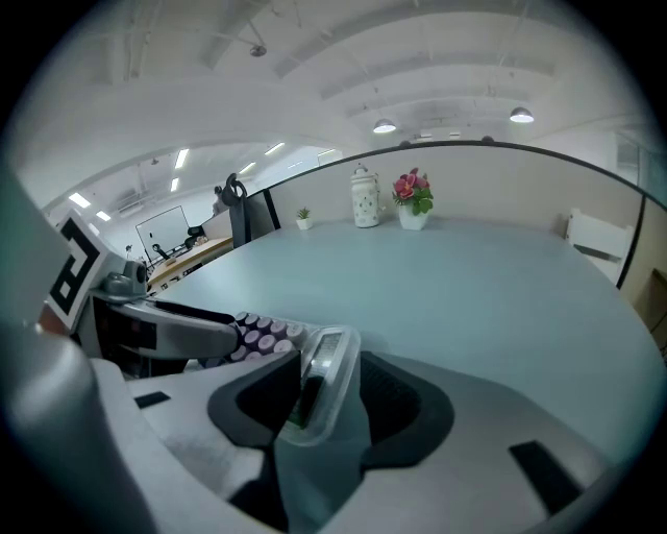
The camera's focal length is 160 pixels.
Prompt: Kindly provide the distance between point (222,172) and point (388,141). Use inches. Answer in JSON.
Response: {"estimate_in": 214.6}

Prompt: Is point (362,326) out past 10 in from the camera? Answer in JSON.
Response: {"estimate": false}

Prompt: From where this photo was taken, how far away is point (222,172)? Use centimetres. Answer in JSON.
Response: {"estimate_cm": 361.2}

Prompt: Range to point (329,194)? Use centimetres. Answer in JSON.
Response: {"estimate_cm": 62.6}

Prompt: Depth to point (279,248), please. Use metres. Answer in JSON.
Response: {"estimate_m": 0.482}

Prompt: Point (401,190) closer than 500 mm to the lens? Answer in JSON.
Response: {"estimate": true}

